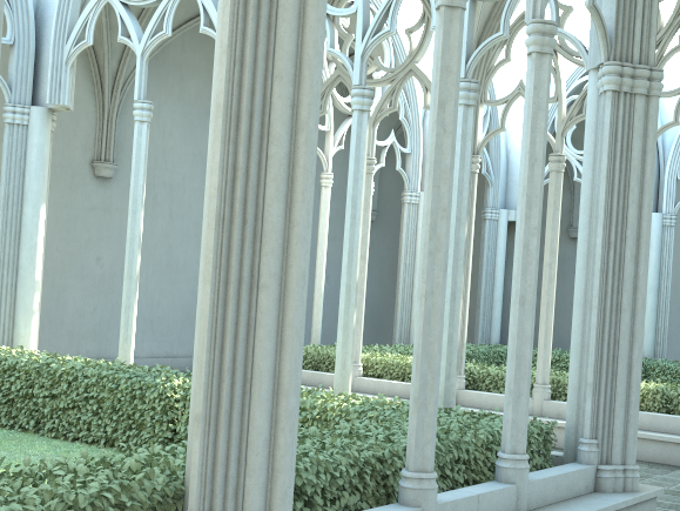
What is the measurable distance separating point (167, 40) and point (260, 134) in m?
16.2

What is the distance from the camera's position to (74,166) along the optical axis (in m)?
20.1

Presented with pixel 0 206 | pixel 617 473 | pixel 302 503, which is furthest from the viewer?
pixel 0 206

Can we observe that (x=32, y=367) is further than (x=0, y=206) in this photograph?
No

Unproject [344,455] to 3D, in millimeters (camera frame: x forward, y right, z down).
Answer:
(6732, 31, 1292)

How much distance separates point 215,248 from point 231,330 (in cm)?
41

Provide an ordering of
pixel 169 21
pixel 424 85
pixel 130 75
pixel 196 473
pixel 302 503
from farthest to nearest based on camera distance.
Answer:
1. pixel 130 75
2. pixel 424 85
3. pixel 169 21
4. pixel 302 503
5. pixel 196 473

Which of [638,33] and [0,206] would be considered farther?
[0,206]

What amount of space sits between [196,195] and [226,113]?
17464 mm

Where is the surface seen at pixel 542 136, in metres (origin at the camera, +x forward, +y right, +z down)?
(7.75, 1.52, -0.89)

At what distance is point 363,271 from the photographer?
16.5 metres

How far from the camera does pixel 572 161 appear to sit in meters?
23.6

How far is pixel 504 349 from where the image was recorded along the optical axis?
75.2ft

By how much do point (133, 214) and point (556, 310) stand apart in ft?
57.5

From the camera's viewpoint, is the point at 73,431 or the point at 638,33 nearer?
the point at 638,33

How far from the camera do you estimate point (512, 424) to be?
25.2 ft

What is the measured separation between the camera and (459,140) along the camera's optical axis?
10083mm

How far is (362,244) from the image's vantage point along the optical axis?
54.3 feet

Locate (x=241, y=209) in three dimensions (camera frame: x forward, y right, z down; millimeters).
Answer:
(5223, -482, -225)

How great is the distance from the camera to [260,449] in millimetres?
5206

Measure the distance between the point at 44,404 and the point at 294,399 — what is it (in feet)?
24.9

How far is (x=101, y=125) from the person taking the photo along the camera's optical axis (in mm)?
20427

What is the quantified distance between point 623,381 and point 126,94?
14.2 metres
